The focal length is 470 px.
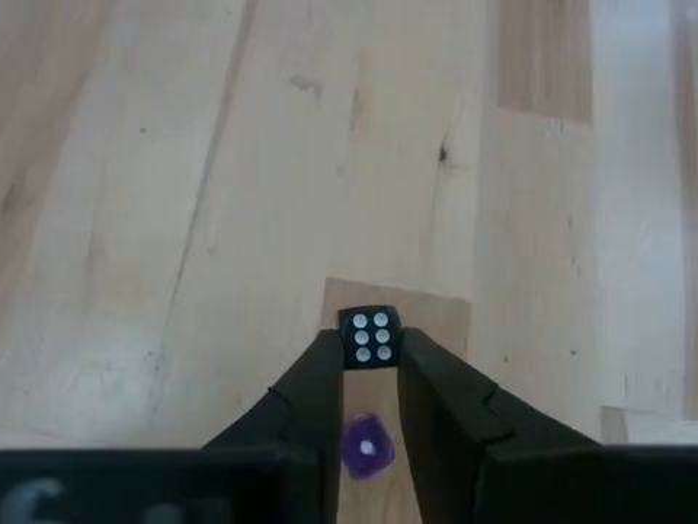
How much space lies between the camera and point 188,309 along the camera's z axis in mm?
135

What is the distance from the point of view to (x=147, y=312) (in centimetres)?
13.3

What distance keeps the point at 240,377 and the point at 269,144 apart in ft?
0.244

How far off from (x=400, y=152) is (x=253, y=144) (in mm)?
49

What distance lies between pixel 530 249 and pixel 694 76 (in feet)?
0.357

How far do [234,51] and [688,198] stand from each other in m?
0.170

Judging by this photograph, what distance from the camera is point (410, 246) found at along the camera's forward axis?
0.497 ft

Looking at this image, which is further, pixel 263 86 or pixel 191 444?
pixel 263 86

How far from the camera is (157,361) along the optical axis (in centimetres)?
12.9

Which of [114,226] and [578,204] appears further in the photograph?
[578,204]

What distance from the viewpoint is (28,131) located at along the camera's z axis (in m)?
0.142

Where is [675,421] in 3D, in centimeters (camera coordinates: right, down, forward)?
(10.1, 5.0, 14.9)

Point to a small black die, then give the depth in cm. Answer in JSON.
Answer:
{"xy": [368, 338], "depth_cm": 10.4}

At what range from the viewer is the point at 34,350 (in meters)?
0.125

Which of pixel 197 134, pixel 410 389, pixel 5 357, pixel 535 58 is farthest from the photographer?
pixel 535 58

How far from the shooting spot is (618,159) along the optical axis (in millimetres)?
174

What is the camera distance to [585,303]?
0.510 feet

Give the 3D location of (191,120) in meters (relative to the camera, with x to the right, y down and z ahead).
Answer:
(-0.052, -0.046, 0.152)
